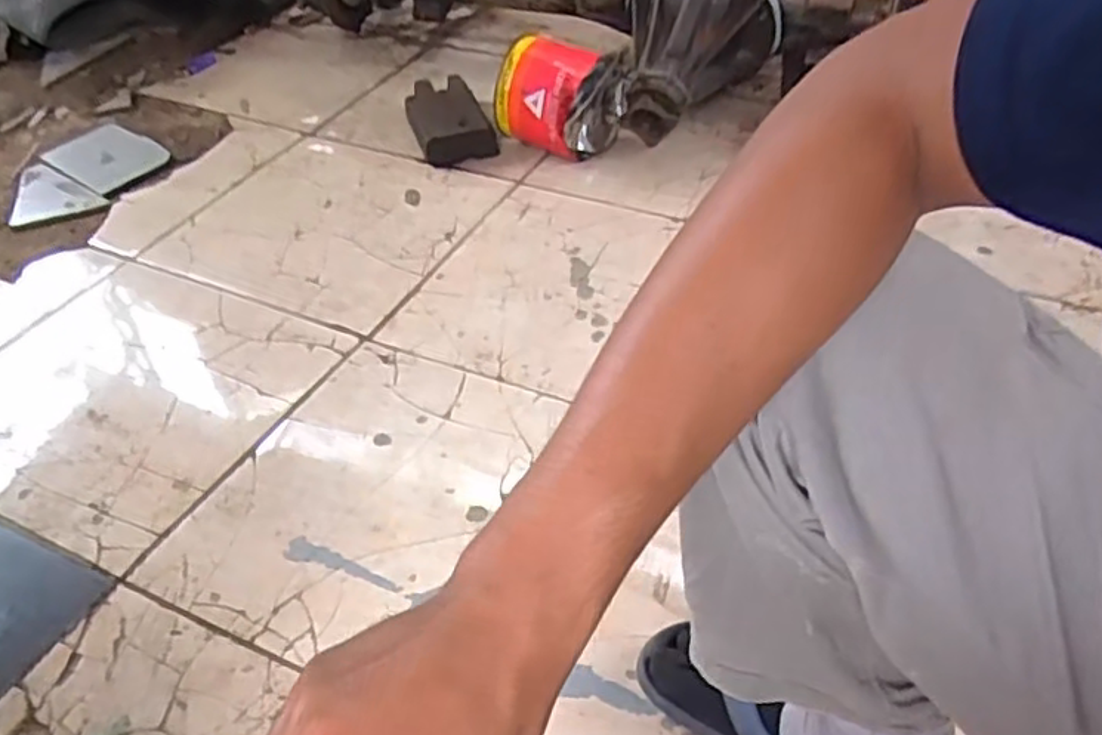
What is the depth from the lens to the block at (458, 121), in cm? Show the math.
Edges: (425, 79), (460, 166)
Physical size parallel to the image plane ≈ 15.5 cm
Apparent size = sqrt((460 - 425)^2 + (166 - 79)^2) = 94 px
Focal length ≈ 860 px
Distance from the camera = focal length * physical size / apparent size = 860 * 15.5 / 94 = 141.8 cm
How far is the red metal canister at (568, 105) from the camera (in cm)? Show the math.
Edges: (496, 83), (622, 113)
Physical size parallel to the image plane ≈ 20.3 cm
Apparent size = sqrt((622 - 496)^2 + (113 - 83)^2) = 130 px
Distance from the camera = focal length * physical size / apparent size = 860 * 20.3 / 130 = 134.3 cm
